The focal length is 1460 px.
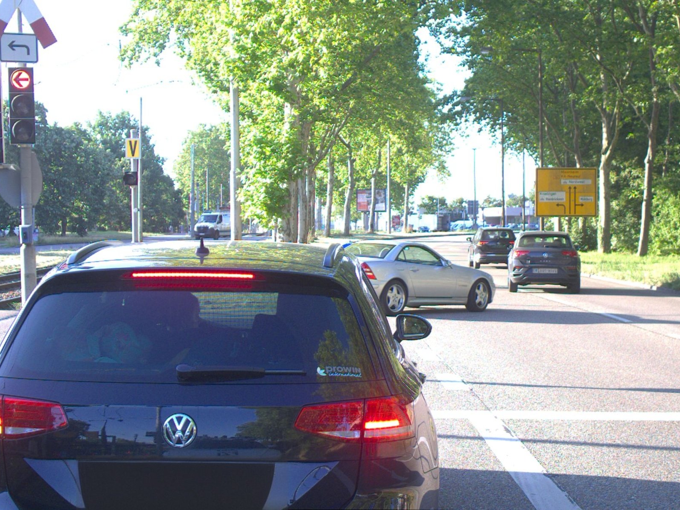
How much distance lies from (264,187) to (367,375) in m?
36.5

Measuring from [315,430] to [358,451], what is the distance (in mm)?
169

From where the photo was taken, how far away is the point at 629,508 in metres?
8.05

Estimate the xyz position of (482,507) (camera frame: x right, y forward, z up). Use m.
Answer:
(0.78, 7.96, -1.37)

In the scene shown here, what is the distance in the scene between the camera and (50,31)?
1544 centimetres

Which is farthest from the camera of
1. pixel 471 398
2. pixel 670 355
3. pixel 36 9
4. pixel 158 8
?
pixel 158 8

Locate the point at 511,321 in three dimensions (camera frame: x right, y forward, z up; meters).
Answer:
(2.83, 24.07, -1.09)

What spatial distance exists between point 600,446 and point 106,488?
6353 millimetres

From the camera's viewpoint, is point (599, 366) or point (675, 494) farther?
point (599, 366)

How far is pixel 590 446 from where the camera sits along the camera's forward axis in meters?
10.3

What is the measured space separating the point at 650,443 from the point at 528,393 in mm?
3053

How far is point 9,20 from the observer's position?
15.3m

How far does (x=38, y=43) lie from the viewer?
608 inches

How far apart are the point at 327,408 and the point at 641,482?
4.59 meters

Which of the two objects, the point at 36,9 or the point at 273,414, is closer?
the point at 273,414

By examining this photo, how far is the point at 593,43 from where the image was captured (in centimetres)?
6279

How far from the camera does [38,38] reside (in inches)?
608

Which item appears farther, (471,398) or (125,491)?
(471,398)

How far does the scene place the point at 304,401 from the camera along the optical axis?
481 cm

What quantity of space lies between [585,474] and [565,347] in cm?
962

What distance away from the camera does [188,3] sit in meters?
52.9

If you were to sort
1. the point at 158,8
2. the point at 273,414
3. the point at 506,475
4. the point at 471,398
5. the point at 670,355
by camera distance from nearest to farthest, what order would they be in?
the point at 273,414 → the point at 506,475 → the point at 471,398 → the point at 670,355 → the point at 158,8

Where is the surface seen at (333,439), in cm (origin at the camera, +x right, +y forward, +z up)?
(-2, 472, -59)
